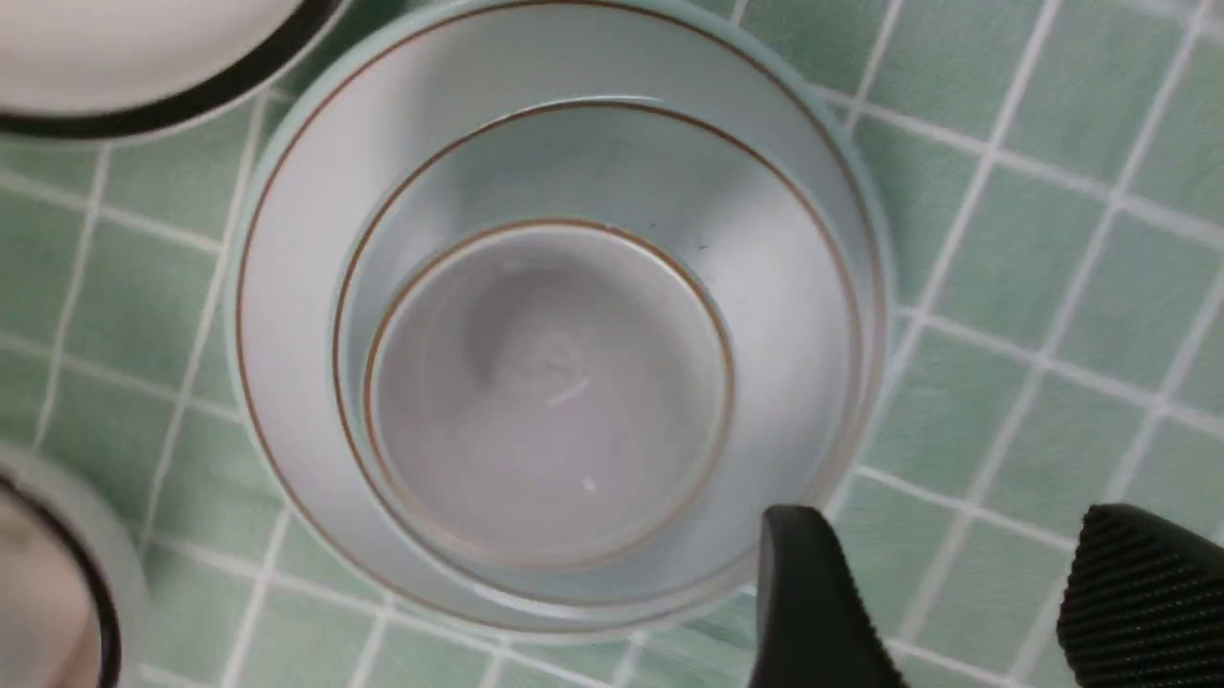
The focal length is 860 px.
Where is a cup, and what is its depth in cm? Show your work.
Location: (545, 392)
Edge pixels: (365, 424), (728, 365)
Apparent span = sqrt((728 - 365)**2 + (424 - 365)**2) = 368 px
Actual span ~ 10.2 cm
Depth = focal length * actual span / apparent span = 860 * 10.2 / 368 = 23.8 cm
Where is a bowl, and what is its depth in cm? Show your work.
Location: (793, 277)
Edge pixels: (432, 560), (745, 143)
Apparent span = sqrt((745 - 432)**2 + (560 - 143)**2) = 521 px
Actual span ~ 14.4 cm
Depth = focal length * actual span / apparent span = 860 * 14.4 / 521 = 23.8 cm
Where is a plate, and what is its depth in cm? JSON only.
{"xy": [277, 316], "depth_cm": 23.0}
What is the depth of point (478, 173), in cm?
22.9
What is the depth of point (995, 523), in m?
0.259
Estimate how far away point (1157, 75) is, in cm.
23.0
